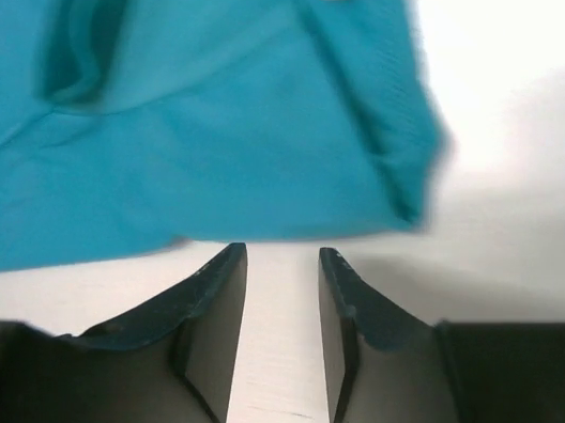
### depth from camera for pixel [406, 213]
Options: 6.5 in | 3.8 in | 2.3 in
6.5 in

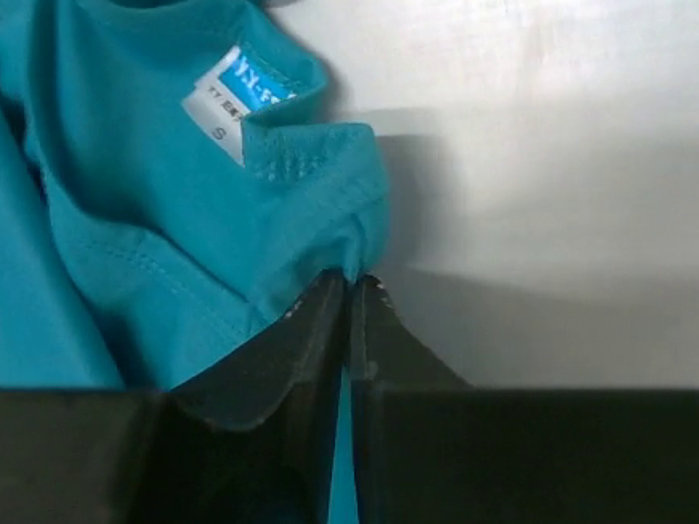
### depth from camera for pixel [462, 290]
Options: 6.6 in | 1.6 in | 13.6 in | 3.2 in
6.6 in

